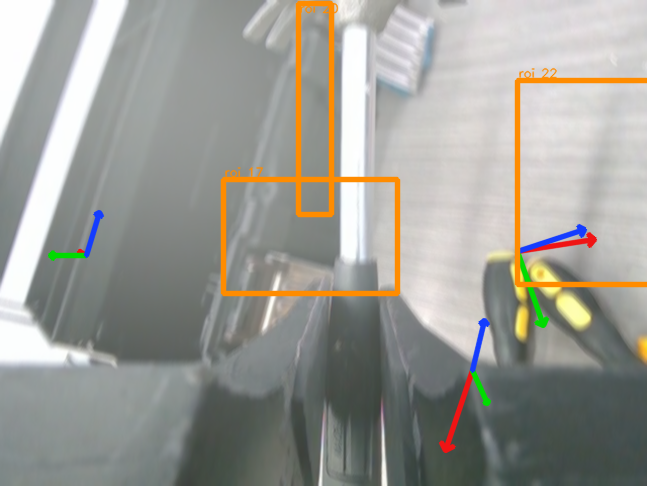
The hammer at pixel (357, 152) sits 12.2 cm from the camera.
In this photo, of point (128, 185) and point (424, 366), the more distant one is point (128, 185).
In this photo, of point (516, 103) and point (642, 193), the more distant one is point (516, 103).
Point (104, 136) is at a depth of 46.0 cm.
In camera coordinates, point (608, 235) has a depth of 23.0 cm.
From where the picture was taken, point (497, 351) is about 24.1 cm away.
